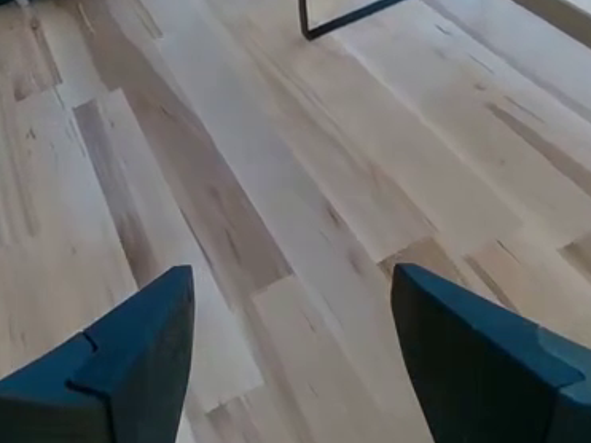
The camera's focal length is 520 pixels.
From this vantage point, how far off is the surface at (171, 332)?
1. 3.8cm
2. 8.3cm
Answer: 2.
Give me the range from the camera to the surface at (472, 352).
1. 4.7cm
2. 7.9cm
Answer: 2.
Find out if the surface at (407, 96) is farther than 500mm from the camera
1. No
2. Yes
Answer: 1.
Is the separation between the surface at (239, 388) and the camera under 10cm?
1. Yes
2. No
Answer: 2.
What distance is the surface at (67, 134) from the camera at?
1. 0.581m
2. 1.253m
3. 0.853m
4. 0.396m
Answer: 4.
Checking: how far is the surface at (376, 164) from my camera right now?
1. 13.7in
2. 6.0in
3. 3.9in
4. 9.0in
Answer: 1.
